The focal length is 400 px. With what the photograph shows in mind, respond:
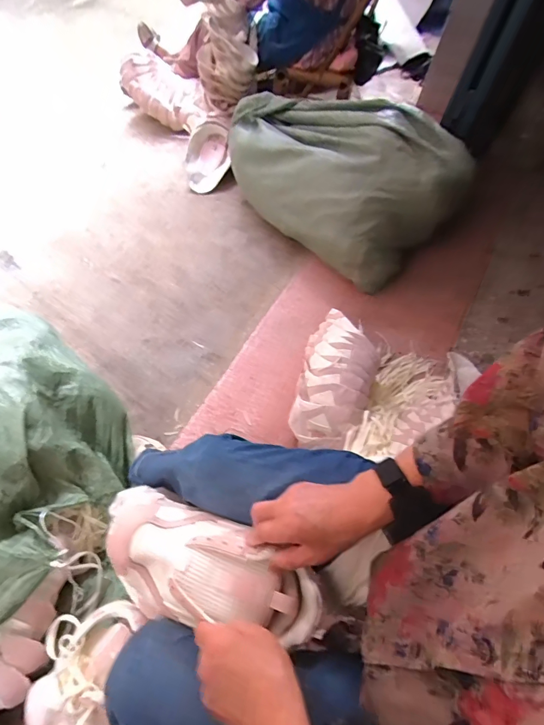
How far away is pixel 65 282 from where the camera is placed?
1.214m

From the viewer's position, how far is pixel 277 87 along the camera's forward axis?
1589 millimetres

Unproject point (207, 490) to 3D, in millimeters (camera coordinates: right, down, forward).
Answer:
(-75, 150, 466)

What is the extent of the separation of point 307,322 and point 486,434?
830mm

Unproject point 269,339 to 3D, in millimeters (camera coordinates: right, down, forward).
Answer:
(-7, -65, 1111)

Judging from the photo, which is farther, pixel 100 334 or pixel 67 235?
pixel 67 235

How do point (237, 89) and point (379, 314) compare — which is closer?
point (379, 314)

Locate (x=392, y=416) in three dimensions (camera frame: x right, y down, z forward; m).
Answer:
(0.281, 0.126, 0.930)

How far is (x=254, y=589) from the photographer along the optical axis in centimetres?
40.1

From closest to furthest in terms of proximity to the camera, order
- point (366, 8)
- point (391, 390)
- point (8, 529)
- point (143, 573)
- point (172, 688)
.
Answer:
point (172, 688) < point (143, 573) < point (8, 529) < point (391, 390) < point (366, 8)

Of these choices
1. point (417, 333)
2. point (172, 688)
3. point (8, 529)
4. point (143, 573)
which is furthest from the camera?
point (417, 333)

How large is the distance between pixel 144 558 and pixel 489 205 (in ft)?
4.565

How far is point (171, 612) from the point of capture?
16.28 inches

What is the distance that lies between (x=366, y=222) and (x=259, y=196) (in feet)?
1.151

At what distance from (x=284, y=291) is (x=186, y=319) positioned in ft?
0.993

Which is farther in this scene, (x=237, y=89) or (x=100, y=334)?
(x=237, y=89)

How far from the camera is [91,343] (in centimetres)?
108.8

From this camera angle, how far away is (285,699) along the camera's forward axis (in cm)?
29.0

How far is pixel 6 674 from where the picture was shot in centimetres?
60.4

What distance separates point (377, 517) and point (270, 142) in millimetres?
1192

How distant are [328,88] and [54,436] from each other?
63.92 inches

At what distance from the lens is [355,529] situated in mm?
369

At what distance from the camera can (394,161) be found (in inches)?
40.95
